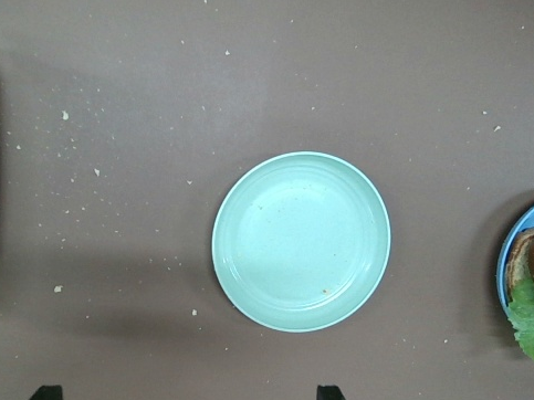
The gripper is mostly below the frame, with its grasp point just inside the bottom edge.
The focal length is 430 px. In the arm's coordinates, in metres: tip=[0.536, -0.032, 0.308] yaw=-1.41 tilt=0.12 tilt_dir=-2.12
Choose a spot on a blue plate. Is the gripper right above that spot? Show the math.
Blue plate: at (301, 238)
Spot straight below the gripper: (183, 242)
Offset right in the picture: about 0.133 m
Offset up in the picture: about 0.000 m
Picture right, in the arm's axes = (cos(yaw), sin(yaw)) = (cos(-1.41), sin(-1.41)) = (0.160, -0.987)
Picture up, in the arm's axes = (-sin(yaw), cos(yaw)) = (0.987, 0.160)
Move = offset right * picture right + offset up * picture up = 0.133 * (0.160, -0.987) + 0.000 * (0.987, 0.160) = (0.021, -0.131) m
Target = tip + move = (0.536, -0.032) + (0.021, -0.131) = (0.557, -0.163) m
Distance to move = sqrt(0.021^2 + (-0.131)^2) = 0.133 m
Lined up (within 0.02 m)? 0.133 >= 0.02, so no
